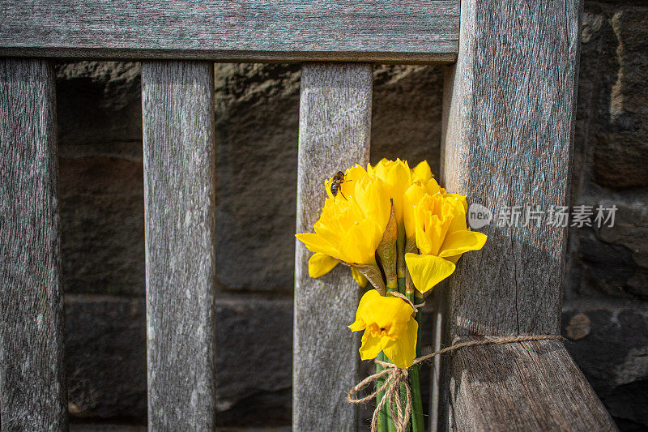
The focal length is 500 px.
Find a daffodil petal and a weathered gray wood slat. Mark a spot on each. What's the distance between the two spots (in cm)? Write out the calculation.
Daffodil petal: at (398, 186), depth: about 30.4 cm
Weathered gray wood slat: at (331, 290), depth: about 34.1 cm
Difference in the image plane: about 7.9 cm
Depth difference = 34.1 - 30.4 = 3.7 cm
Total distance = sqrt(difference in the image plane^2 + depth difference^2) = sqrt(7.9^2 + 3.7^2) = 8.7 cm
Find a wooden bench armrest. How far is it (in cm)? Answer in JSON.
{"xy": [522, 391], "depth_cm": 28.7}
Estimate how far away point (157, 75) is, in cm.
33.0
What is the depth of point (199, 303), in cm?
34.1
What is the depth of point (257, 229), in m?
0.425
